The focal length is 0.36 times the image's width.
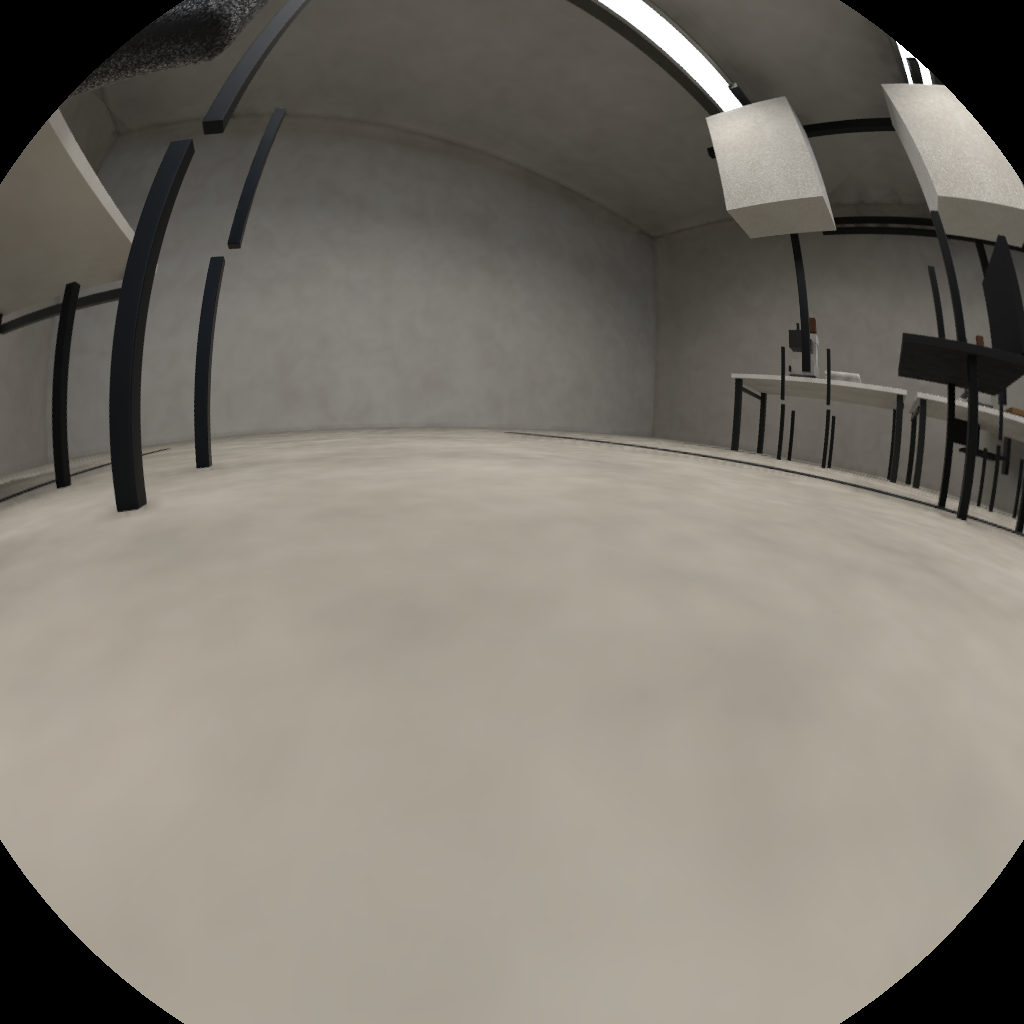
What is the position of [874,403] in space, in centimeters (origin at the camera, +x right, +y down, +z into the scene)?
(343.6, -102.8, 214.2)

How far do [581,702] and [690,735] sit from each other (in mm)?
31

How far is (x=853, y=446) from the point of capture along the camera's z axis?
11.864ft

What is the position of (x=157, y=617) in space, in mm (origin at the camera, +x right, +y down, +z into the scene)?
(-143, 42, 94)

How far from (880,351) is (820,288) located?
136.6 cm

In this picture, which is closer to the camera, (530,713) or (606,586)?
(530,713)

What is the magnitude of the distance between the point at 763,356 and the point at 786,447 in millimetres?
1540

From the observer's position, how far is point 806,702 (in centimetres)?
7.4

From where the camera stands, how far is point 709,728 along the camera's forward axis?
7.4cm

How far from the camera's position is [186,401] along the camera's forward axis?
8.745 ft

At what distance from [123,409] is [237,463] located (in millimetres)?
420

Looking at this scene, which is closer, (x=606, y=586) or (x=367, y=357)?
(x=606, y=586)

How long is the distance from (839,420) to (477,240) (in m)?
5.785

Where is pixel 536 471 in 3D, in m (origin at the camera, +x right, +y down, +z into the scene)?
(0.036, -0.060, 0.541)

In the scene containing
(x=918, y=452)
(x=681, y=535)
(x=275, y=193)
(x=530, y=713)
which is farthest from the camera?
(x=275, y=193)

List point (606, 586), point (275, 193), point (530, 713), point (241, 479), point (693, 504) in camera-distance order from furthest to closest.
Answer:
point (275, 193), point (241, 479), point (693, 504), point (606, 586), point (530, 713)

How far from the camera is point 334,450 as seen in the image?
2.742 ft

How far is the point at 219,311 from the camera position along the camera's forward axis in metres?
2.611

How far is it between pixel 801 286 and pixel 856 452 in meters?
3.078

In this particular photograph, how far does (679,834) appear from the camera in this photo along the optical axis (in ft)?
0.150

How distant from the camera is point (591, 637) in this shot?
4.72 inches

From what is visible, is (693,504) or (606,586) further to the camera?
(693,504)

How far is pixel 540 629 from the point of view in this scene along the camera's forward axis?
125mm
